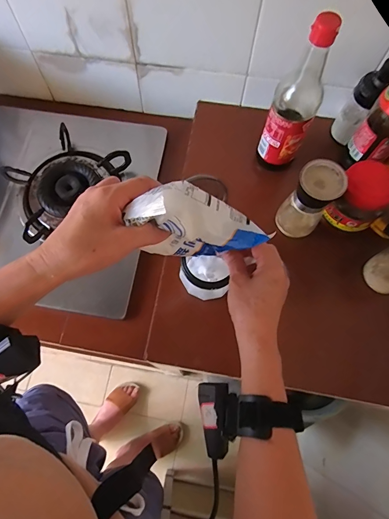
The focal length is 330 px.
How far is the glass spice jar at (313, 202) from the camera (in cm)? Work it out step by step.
Edge pixels: (337, 163), (280, 231)
Real size ~ 13.4 cm
Apparent size = sqrt((337 - 280)**2 + (231 - 163)**2) = 89 px
Distance = focal length * real size / apparent size = 330 * 13.4 / 89 = 49.7 cm
